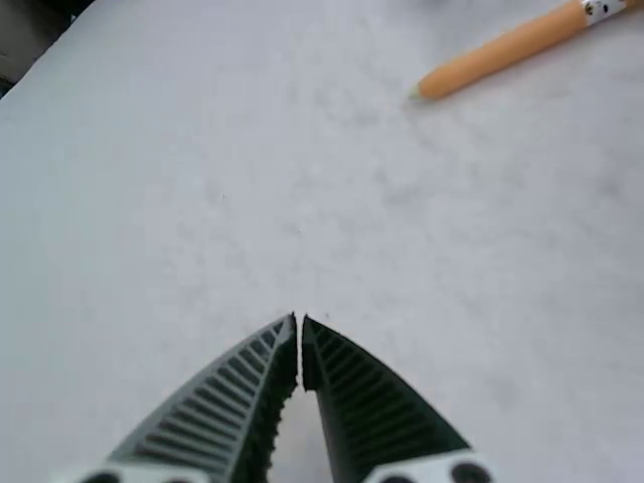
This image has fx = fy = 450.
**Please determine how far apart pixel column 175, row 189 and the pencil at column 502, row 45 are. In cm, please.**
I'd say 18.3 centimeters.

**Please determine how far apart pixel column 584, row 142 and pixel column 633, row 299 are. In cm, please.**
I'd say 5.4 centimeters.

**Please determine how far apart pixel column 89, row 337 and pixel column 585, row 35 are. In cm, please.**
I'd say 27.3 centimeters.

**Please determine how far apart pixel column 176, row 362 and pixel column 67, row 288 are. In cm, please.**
I'd say 11.8 centimeters.

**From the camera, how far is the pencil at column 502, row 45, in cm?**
Maybe 16.8 centimeters.

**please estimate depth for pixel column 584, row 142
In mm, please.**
It's 151 millimeters away.

